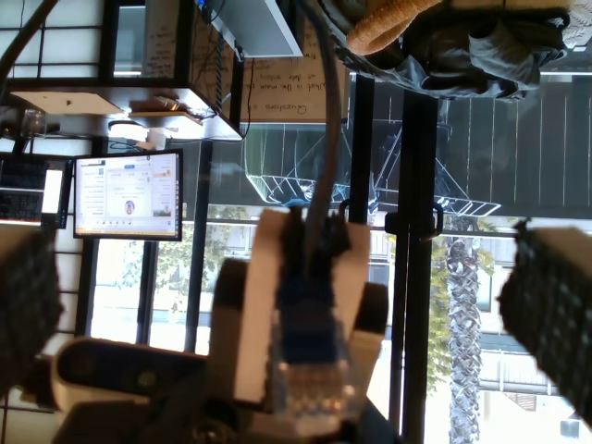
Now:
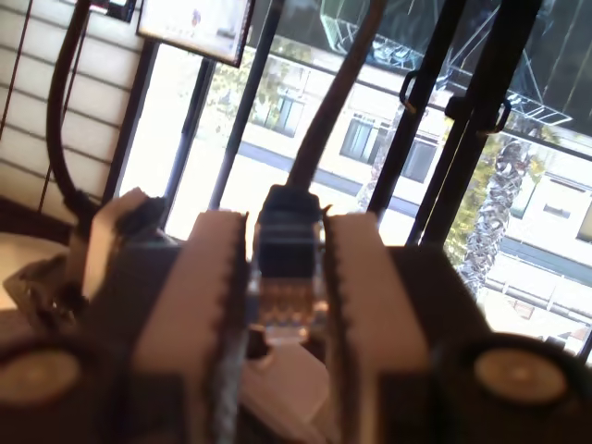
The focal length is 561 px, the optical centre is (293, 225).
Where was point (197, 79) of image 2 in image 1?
[143, 264]
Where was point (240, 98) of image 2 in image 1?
[189, 270]
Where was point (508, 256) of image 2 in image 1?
[492, 352]
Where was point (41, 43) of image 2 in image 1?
out of view
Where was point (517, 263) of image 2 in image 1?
[503, 356]
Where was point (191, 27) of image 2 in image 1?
[126, 216]
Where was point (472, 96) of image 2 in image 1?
[404, 210]
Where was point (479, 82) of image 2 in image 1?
[406, 196]
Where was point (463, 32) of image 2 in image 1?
[378, 158]
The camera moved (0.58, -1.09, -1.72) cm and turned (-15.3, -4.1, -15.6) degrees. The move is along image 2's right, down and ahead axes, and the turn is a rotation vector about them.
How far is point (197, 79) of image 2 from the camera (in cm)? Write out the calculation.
In image 1: (143, 264)
Lens distortion: small
Corrected for the turn = (143, 264) rotated by (15.3, 4.1, 15.6) degrees = (197, 78)
Disparity in y = 78 - 79 = -1 px, too small to triangulate
Depth by eye ≈ 275.8 cm
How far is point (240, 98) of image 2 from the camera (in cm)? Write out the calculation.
In image 1: (189, 270)
Lens distortion: small
Corrected for the turn = (189, 270) rotated by (15.3, 4.1, 15.6) degrees = (240, 96)
Disparity in y = 96 - 98 = -2 px, too small to triangulate
Depth by eye ≈ 293.0 cm
